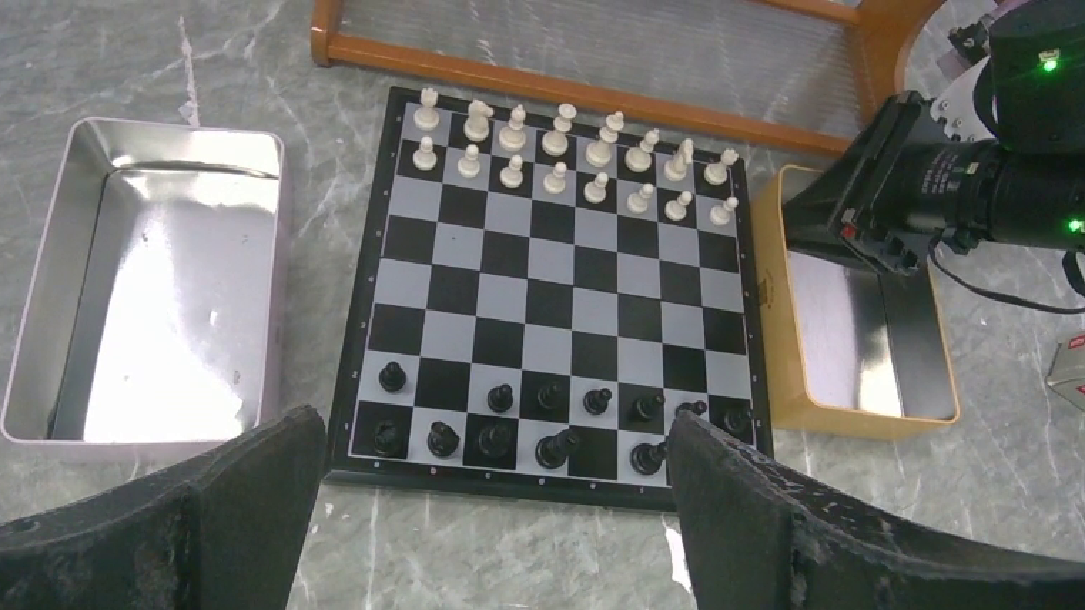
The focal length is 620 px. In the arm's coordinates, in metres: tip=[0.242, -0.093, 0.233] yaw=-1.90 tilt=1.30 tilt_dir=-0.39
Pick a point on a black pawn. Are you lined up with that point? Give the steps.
Black pawn: pixel (442, 438)
Where the gripper would land if lowered vertically: (421, 528)
Error right in the picture ≈ 0.006 m
Error up in the picture ≈ 0.045 m
Picture right, in the arm's axes = (cos(yaw), sin(yaw)) = (cos(-1.90), sin(-1.90)) = (-0.323, -0.946)
Picture up, in the arm's axes = (-sin(yaw), cos(yaw)) = (0.946, -0.323)
Move = error right × picture right + error up × picture up = 0.006 × (-0.323, -0.946) + 0.045 × (0.946, -0.323) = (0.041, -0.020) m
Target = tip + move = (0.242, -0.093) + (0.041, -0.020) = (0.283, -0.113) m
Distance to move = √(0.041² + (-0.020)²) = 0.046 m
Lined up (within 0.02 m)? 0.046 ≥ 0.02, so no
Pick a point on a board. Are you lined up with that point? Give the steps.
Board: pixel (531, 291)
Where the gripper would land if lowered vertically: (421, 528)
Error right in the picture ≈ 0.058 m
Error up in the picture ≈ 0.151 m
Picture right, in the arm's axes = (cos(yaw), sin(yaw)) = (cos(-1.90), sin(-1.90)) = (-0.323, -0.946)
Picture up, in the arm's axes = (-sin(yaw), cos(yaw)) = (0.946, -0.323)
Move = error right × picture right + error up × picture up = 0.058 × (-0.323, -0.946) + 0.151 × (0.946, -0.323) = (0.124, -0.104) m
Target = tip + move = (0.242, -0.093) + (0.124, -0.104) = (0.366, -0.197) m
Distance to move = √(0.124² + (-0.104)²) = 0.162 m
Lined up (within 0.02 m)? 0.162 ≥ 0.02, so no
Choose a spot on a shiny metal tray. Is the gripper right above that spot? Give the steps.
Shiny metal tray: pixel (148, 341)
Where the gripper would land if lowered vertically: (421, 528)
Error right in the picture ≈ -0.167 m
Error up in the picture ≈ 0.098 m
Picture right, in the arm's axes = (cos(yaw), sin(yaw)) = (cos(-1.90), sin(-1.90)) = (-0.323, -0.946)
Picture up, in the arm's axes = (-sin(yaw), cos(yaw)) = (0.946, -0.323)
Move = error right × picture right + error up × picture up = -0.167 × (-0.323, -0.946) + 0.098 × (0.946, -0.323) = (0.147, 0.126) m
Target = tip + move = (0.242, -0.093) + (0.147, 0.126) = (0.389, 0.033) m
Distance to move = √(0.147² + 0.126²) = 0.194 m
Lined up (within 0.02 m)? 0.194 ≥ 0.02, so no
